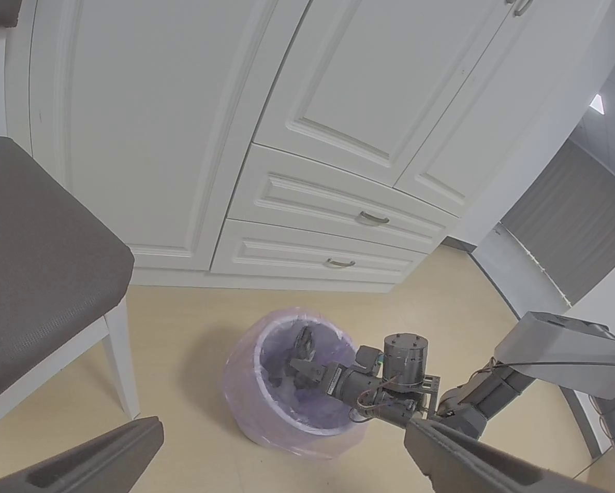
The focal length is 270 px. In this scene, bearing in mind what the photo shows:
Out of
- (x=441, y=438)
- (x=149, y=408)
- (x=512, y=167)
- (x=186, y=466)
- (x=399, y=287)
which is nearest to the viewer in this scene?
(x=441, y=438)

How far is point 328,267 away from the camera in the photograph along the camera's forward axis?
865 millimetres

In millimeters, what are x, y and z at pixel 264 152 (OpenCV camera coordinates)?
(-82, -188, 522)

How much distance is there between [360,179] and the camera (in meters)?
0.655

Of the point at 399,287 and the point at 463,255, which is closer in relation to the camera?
the point at 399,287

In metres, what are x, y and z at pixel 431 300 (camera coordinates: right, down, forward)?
(0.654, 0.268, 1.326)

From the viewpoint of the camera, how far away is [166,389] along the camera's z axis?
1.577 feet

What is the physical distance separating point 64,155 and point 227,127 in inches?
11.91

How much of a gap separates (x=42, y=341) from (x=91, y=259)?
3.03 inches

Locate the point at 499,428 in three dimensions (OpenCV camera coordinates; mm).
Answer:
(842, 723, 834)

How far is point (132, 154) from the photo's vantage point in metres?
0.422

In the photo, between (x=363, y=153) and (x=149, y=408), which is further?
(x=363, y=153)

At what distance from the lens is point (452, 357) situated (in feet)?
3.440

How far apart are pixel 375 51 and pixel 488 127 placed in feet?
1.432

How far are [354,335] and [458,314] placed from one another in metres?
0.851

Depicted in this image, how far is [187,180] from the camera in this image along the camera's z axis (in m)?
0.501

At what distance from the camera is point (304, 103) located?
484 mm

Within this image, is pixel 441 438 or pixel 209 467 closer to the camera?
pixel 441 438

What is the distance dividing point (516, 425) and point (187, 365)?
1423 millimetres

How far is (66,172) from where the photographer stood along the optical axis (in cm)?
38.0

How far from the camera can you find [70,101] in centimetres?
31.4

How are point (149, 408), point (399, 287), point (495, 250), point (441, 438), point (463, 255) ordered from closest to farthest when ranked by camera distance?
point (441, 438) < point (149, 408) < point (399, 287) < point (463, 255) < point (495, 250)

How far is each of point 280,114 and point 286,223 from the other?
0.884 feet
